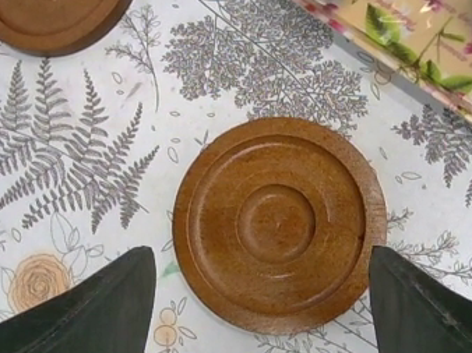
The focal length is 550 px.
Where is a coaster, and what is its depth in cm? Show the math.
Pixel: (279, 215)
Opposite edges: (238, 326), (317, 125)
Size in the image = √((317 − 238)² + (326 − 125)²) = 216 px
Actual size ≈ 10.8 cm
Distance = focal length × actual size / size in the image = 550 × 10.8 / 216 = 27.5 cm
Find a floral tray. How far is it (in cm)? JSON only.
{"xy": [425, 23], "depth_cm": 28.1}
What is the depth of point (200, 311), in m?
0.289
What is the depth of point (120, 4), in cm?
31.7
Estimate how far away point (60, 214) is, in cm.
31.5
